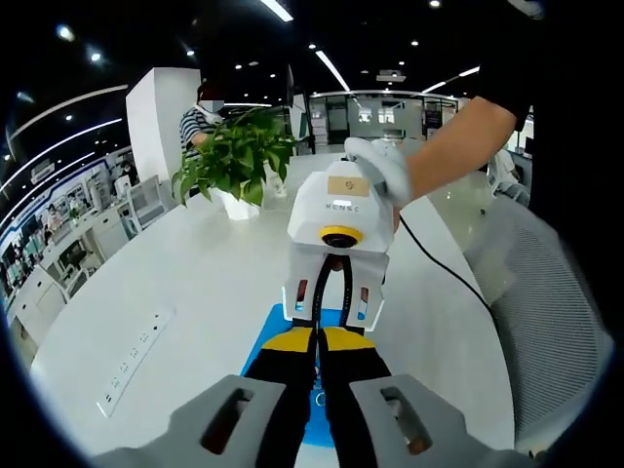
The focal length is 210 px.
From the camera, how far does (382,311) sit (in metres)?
0.294

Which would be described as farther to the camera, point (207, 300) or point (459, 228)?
point (459, 228)

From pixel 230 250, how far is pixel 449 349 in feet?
1.680

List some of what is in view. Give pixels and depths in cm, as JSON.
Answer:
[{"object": "tan label", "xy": [348, 185], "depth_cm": 12.0}]

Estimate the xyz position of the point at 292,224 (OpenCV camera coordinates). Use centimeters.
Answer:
(-1.7, -0.7, 14.3)

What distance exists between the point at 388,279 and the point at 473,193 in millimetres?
3632

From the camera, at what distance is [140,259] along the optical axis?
495 millimetres

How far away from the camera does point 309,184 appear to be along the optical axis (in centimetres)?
12.9

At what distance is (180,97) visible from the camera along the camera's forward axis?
2.133m

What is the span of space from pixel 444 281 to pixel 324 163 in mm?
1129

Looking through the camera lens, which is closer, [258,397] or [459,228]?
[258,397]

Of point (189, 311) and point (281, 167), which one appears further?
point (281, 167)

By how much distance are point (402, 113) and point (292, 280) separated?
6.492 meters

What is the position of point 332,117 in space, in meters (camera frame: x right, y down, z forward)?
(0.518, -3.555, 5.533)

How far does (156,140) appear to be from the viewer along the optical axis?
2024 millimetres

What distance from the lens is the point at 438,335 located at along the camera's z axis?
0.233m

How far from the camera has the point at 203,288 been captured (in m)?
0.376

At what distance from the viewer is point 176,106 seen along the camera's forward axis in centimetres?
212.0
